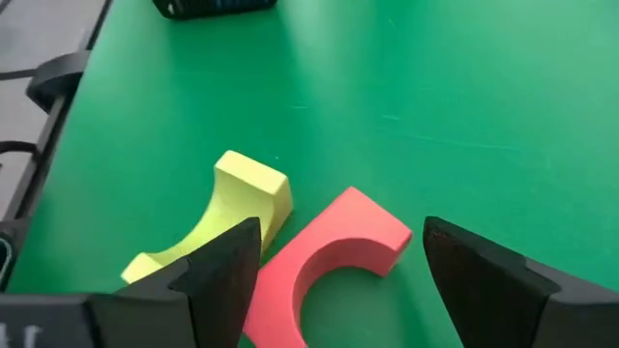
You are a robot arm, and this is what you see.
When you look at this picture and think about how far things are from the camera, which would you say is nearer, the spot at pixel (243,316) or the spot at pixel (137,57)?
spot at pixel (243,316)
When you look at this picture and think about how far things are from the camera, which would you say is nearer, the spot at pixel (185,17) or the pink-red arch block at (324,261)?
pink-red arch block at (324,261)
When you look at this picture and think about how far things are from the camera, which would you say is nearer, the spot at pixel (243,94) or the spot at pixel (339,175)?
spot at pixel (339,175)
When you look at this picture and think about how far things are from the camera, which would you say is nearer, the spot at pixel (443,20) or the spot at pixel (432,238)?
spot at pixel (432,238)
